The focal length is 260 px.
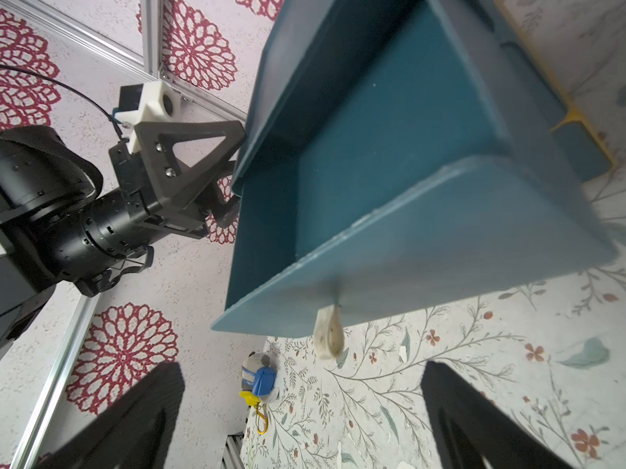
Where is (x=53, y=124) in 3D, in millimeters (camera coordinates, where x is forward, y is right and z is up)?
(528, -554, 219)

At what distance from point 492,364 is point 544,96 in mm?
191

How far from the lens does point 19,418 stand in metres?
0.46

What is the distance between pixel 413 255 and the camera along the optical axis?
0.07 meters

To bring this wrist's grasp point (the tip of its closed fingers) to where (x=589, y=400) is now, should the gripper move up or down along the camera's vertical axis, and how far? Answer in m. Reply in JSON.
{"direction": "down", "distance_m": 0.051}

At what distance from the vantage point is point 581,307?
7.62 inches

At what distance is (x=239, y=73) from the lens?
59.3cm

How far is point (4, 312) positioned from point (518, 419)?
385mm

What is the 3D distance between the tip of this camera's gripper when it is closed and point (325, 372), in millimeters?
342

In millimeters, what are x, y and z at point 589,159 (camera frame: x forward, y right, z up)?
(187, 189, 48)

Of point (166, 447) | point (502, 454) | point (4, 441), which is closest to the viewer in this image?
point (502, 454)

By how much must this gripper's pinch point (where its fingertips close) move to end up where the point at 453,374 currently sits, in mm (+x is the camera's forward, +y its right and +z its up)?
(-9, 49, 7)

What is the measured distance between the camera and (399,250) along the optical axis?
0.234 feet

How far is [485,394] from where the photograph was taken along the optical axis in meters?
0.23

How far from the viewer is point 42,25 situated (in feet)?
1.74

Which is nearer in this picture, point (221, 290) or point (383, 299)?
point (383, 299)

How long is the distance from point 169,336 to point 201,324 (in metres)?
0.07

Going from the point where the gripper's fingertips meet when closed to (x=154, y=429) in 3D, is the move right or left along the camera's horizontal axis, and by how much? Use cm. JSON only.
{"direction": "left", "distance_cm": 4.8}

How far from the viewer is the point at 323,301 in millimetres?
116

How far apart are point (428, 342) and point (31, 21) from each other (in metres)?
0.93

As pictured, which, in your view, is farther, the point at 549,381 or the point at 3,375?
the point at 3,375

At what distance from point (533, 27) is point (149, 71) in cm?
71.4

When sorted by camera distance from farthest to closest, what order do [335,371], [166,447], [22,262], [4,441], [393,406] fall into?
1. [4,441]
2. [335,371]
3. [393,406]
4. [22,262]
5. [166,447]

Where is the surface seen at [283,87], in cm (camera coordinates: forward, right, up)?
(14.8, -1.7, 7.9)

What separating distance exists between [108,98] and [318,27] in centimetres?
69.6

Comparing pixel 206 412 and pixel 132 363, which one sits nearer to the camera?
pixel 132 363

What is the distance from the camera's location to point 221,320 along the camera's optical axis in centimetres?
15.4
